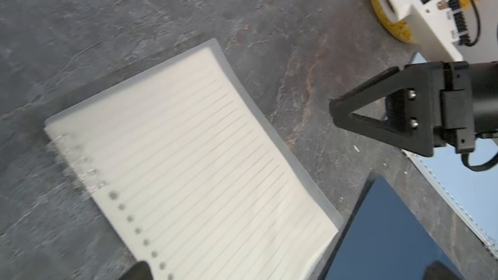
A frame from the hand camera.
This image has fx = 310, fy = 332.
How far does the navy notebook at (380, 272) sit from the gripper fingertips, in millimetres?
263
